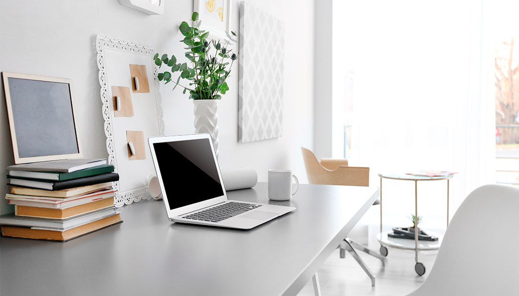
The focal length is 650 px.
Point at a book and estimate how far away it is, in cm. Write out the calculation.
Position in the image: (64, 183)
Opposite edges: (9, 184), (118, 178)
Apparent span = sqrt((118 - 9)^2 + (184 - 178)^2) = 109 px
True span ≈ 24.7 cm
Depth = focal length * true span / apparent span = 650 * 24.7 / 109 = 147.3 cm
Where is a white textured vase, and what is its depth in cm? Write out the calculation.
Position in the image: (207, 119)
Opposite edges: (202, 100), (217, 157)
Apparent span = sqrt((217 - 202)^2 + (157 - 100)^2) = 59 px
True span ≈ 19.9 cm
Depth = focal length * true span / apparent span = 650 * 19.9 / 59 = 219.2 cm
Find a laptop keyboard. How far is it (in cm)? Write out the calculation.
Position in the image: (222, 212)
Opposite edges: (182, 217), (261, 205)
Apparent span = sqrt((261 - 182)^2 + (217 - 205)^2) = 80 px
True span ≈ 21.2 cm
Depth = focal length * true span / apparent span = 650 * 21.2 / 80 = 172.2 cm
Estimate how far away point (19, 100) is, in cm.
155.3
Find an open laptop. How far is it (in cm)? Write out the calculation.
Position in the image: (202, 185)
Opposite edges: (148, 140), (256, 226)
Apparent span = sqrt((256 - 148)^2 + (226 - 140)^2) = 138 px
True span ≈ 37.1 cm
Depth = focal length * true span / apparent span = 650 * 37.1 / 138 = 174.7 cm
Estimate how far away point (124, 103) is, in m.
1.891
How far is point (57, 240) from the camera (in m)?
1.444
